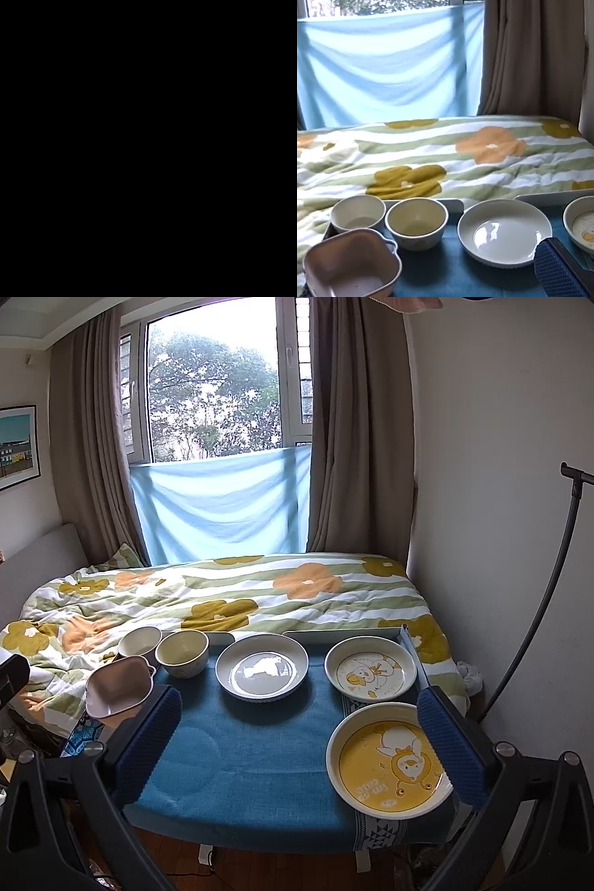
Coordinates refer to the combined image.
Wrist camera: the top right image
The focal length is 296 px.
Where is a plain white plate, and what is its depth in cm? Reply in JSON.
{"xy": [503, 233], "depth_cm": 53.9}
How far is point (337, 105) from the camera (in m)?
1.758
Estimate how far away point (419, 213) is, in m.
0.570
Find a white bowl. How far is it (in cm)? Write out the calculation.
Location: (358, 214)
Endpoints: (330, 216), (385, 209)
Span in the image = √((385 − 330)² + (216 − 209)²) = 55 px
Actual span ≈ 11.3 cm
Distance from the camera = focal length × actual span ÷ span in the image = 296 × 11.3 ÷ 55 = 60.8 cm
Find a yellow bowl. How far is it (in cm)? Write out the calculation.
Location: (416, 223)
Endpoints: (386, 224), (446, 224)
Span in the image = 446 − 386 = 60 px
Actual span ≈ 11.0 cm
Distance from the camera = focal length × actual span ÷ span in the image = 296 × 11.0 ÷ 60 = 54.3 cm
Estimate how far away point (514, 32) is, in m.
1.321
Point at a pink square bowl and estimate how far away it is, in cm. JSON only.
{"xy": [352, 274], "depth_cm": 48.5}
